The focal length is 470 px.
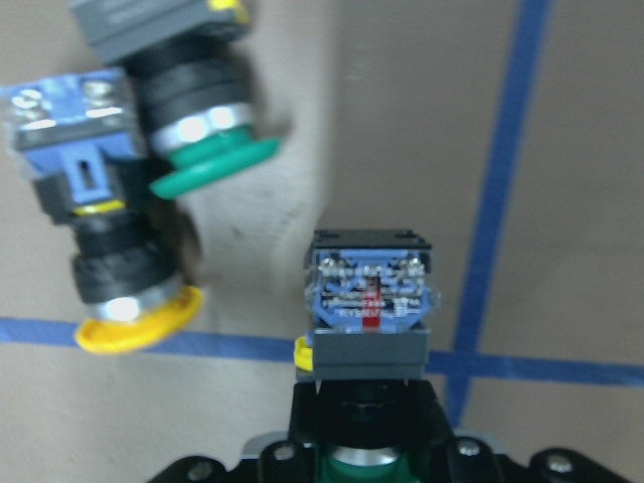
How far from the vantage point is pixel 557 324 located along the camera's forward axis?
0.174 m

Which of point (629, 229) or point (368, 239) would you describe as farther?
point (629, 229)

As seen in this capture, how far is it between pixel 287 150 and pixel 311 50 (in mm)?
32

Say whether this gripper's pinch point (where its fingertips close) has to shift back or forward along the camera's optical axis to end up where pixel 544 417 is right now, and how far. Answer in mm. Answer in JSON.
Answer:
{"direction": "forward", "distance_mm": 25}

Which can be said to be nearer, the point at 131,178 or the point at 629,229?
the point at 131,178

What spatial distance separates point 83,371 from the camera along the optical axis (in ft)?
0.573

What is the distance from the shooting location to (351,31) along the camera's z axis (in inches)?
5.71

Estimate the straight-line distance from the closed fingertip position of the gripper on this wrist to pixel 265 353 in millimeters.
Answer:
41

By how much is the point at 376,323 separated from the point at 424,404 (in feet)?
0.097

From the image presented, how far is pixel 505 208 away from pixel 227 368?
11.6 centimetres

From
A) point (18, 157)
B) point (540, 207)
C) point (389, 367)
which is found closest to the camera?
point (18, 157)

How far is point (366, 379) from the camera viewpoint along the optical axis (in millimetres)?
139

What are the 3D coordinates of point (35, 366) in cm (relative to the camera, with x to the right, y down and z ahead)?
(-10.8, 4.6, 17.4)

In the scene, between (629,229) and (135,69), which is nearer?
(135,69)

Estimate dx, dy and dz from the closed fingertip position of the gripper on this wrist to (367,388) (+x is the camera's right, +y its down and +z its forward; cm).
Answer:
(0.0, -1.4, -2.1)

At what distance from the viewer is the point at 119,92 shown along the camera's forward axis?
0.387ft

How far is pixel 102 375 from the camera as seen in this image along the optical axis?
0.576 ft

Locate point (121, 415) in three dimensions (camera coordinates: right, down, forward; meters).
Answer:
(-0.079, 0.067, 0.180)

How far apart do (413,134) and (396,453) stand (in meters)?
0.097

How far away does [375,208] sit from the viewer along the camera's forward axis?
16.0 centimetres

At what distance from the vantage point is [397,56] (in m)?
0.147

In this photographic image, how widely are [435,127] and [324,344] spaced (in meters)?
0.079

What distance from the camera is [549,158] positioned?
157mm

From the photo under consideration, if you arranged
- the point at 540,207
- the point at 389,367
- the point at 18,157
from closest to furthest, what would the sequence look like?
the point at 18,157, the point at 389,367, the point at 540,207

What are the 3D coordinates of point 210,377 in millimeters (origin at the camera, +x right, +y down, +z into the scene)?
(-43, 51, 177)

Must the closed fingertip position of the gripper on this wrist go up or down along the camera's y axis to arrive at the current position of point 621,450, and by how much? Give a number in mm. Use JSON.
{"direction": "down", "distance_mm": 27}
